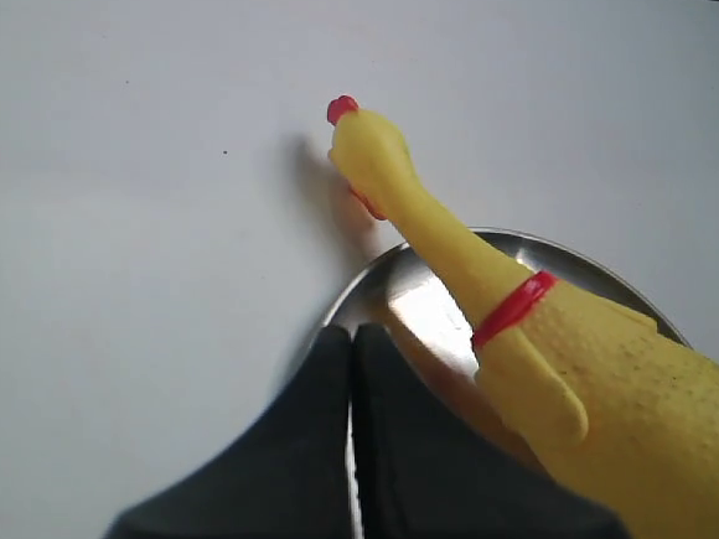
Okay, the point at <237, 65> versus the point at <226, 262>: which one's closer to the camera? The point at <226, 262>.
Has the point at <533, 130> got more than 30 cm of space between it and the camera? Yep.
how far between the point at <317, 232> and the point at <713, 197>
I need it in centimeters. ~31.6 cm.
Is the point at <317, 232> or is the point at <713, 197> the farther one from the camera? The point at <713, 197>.
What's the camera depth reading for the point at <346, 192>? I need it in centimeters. ~36.7 cm.
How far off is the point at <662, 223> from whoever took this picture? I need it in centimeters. ~43.9 cm.
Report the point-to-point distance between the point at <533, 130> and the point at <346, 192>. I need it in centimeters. ~16.3 cm.
